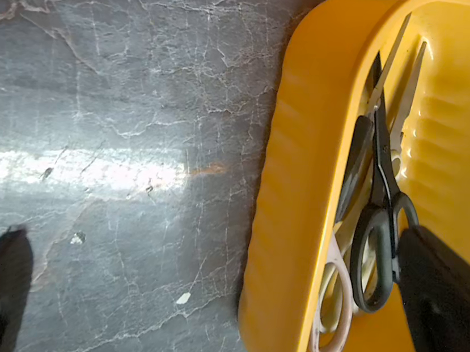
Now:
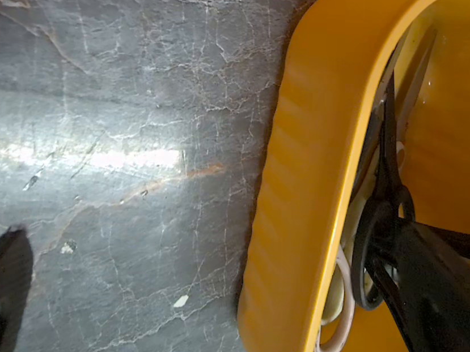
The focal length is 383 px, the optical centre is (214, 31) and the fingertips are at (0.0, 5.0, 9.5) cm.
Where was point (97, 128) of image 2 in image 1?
[107, 125]
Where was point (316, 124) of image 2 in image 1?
[310, 126]
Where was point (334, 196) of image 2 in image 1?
[325, 194]
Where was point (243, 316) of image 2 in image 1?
[243, 316]
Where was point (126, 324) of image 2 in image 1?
[131, 318]
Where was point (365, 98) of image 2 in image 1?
[352, 100]
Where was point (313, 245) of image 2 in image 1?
[307, 242]
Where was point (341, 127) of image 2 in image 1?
[330, 128]
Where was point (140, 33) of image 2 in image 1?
[147, 37]
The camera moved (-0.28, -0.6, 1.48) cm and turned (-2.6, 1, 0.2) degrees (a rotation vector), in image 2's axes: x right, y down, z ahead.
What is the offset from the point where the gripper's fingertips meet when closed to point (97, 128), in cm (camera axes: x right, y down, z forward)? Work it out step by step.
Same point in image 1: (107, 125)
Lens distortion: small
With the camera's turn undone = (107, 125) rotated by (2.6, -1, -0.2) degrees = (101, 108)
Shift in y = 108 - 128 = -20 px
Pixels from centre = 108 - 31 = 77 px
Depth = (focal length × move down - pixels from centre × move ahead) / shift = (383 × (-0.6) - 77 × 1.48) / (-20) = (-229.8 - 113.96) / (-20) = -343.76 / (-20) = 17.2 cm
Right of the camera ≈ -5.2 cm
Down from the camera ≈ 4.1 cm
From the fingertips = (right, down, depth) - fingertips = (-5.2, 4.1, 17.2) - (0.0, 5.0, 9.5) = (-5.2, -0.9, 7.7) cm
Would the fingertips close on that exact spot? no
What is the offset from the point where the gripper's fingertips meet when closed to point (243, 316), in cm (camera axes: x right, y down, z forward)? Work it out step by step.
Same point in image 1: (243, 316)
Lens distortion: small
With the camera's turn undone = (243, 316) rotated by (2.6, -1, -0.2) degrees = (236, 289)
Shift in y = 289 - 316 = -27 px
Pixels from centre = 289 - 31 = 258 px
Depth = (focal length × move down - pixels from centre × move ahead) / shift = (383 × (-0.6) - 258 × 1.48) / (-27) = (-229.8 - 381.84) / (-27) = -611.64 / (-27) = 22.7 cm
Right of the camera ≈ 1.7 cm
Down from the camera ≈ 15.9 cm
From the fingertips = (right, down, depth) - fingertips = (1.7, 15.9, 22.7) - (0.0, 5.0, 9.5) = (1.7, 10.9, 13.2) cm
Would the fingertips close on that exact spot? no
